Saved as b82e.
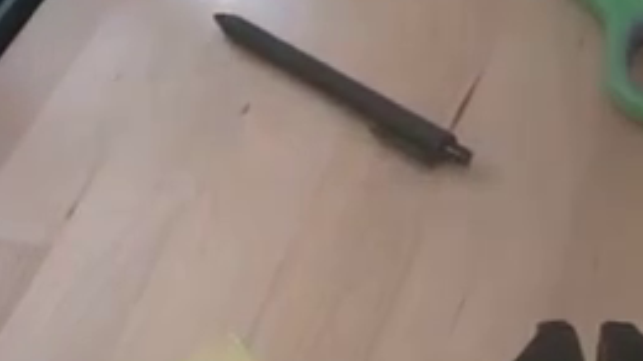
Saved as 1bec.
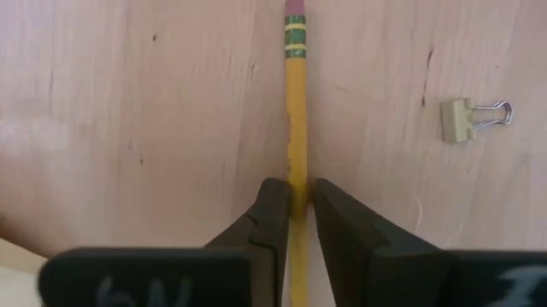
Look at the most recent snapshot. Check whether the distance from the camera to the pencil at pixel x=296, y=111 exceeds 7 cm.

yes

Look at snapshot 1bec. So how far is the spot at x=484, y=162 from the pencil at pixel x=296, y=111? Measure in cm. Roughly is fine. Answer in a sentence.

distance from the spot at x=484, y=162 to the pencil at pixel x=296, y=111 is roughly 7 cm

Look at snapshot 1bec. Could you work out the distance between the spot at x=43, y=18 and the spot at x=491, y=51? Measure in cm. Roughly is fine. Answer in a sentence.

The distance from the spot at x=43, y=18 to the spot at x=491, y=51 is 16 cm.

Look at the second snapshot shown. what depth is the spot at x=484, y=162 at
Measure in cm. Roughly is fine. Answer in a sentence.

The spot at x=484, y=162 appears at a camera distance of 10 cm.

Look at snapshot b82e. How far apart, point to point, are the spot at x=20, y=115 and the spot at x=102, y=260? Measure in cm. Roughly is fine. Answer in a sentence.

The distance separating the spot at x=20, y=115 and the spot at x=102, y=260 is roughly 10 cm.

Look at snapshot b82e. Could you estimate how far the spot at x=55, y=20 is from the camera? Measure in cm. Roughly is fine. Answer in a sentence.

From the lens, the spot at x=55, y=20 is about 42 cm away.

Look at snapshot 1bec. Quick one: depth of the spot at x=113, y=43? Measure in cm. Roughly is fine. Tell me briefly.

The camera depth at the spot at x=113, y=43 is 10 cm.

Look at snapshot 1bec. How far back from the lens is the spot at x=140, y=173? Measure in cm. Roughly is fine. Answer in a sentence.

The spot at x=140, y=173 lies at roughly 11 cm from the camera.

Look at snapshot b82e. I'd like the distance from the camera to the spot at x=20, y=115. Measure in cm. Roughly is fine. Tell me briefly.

The camera depth at the spot at x=20, y=115 is 38 cm.

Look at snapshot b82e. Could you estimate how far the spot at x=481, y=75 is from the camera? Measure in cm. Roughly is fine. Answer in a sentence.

Looking through the camera, the spot at x=481, y=75 is about 31 cm away.

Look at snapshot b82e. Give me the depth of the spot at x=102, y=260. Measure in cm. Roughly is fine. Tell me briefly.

The spot at x=102, y=260 sits 32 cm from the camera.

